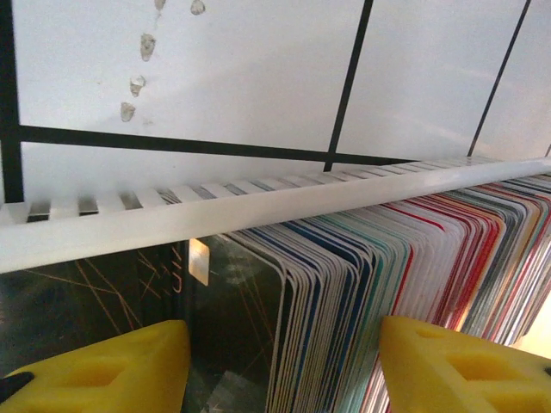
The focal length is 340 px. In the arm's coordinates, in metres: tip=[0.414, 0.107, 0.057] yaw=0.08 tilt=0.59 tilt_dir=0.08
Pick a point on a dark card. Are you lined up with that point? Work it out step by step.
Dark card: pixel (232, 328)
Where the gripper would land: (282, 335)
Error right in the picture ≈ -0.015 m
Error up in the picture ≈ 0.012 m
Picture right, in the arm's axes = (cos(yaw), sin(yaw)) = (cos(0.08), sin(0.08)) = (0.997, 0.080)
Picture up, in the arm's axes = (-sin(yaw), cos(yaw)) = (-0.080, 0.997)
Move = error right × picture right + error up × picture up = -0.015 × (0.997, 0.080) + 0.012 × (-0.080, 0.997) = (-0.016, 0.011) m
Target = tip + move = (0.414, 0.107) + (-0.016, 0.011) = (0.398, 0.118) m
Distance to move = √((-0.016)² + 0.011²) = 0.019 m
Lined up (within 0.02 m)? 0.019 < 0.02, so yes
